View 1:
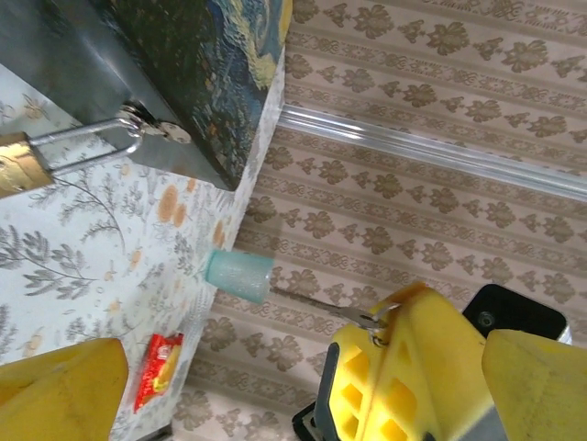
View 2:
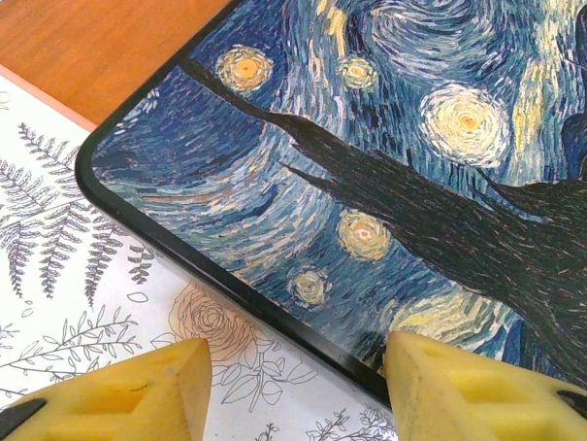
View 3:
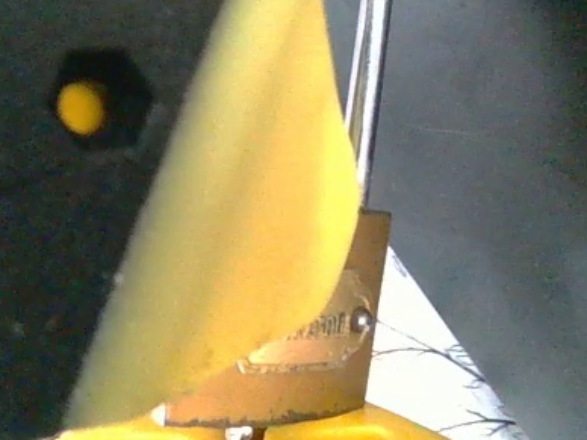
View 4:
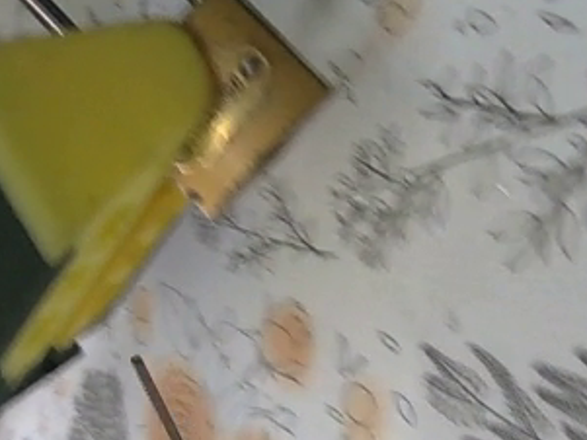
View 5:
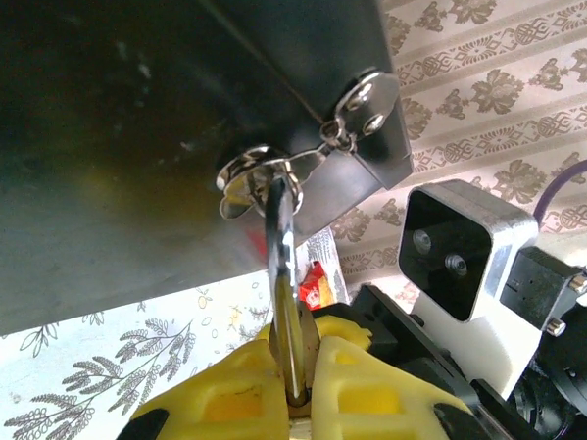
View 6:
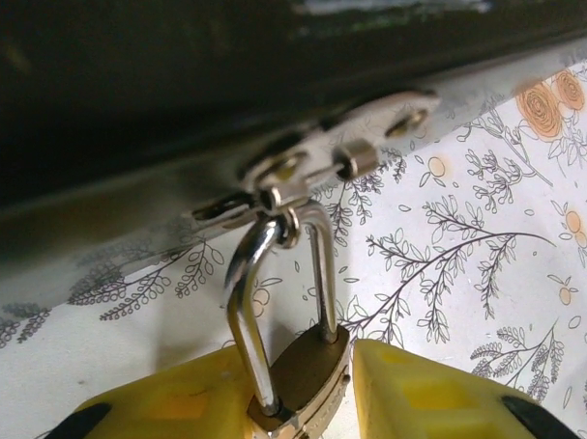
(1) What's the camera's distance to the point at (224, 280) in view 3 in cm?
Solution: Around 3.9 centimetres.
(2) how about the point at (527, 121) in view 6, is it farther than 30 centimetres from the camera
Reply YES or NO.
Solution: NO.
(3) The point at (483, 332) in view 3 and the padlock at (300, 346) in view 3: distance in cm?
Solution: Around 7.9 centimetres.
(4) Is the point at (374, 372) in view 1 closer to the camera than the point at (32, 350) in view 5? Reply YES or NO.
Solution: YES.
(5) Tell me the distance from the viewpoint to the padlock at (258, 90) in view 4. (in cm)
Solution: Around 12.5 centimetres.
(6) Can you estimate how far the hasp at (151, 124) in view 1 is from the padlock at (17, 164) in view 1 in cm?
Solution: Around 6.0 centimetres.
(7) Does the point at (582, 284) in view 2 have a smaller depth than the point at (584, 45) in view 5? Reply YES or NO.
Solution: YES.
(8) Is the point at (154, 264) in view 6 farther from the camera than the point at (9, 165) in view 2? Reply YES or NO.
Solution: NO.
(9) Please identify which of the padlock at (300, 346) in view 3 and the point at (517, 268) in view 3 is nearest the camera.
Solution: The padlock at (300, 346) in view 3.
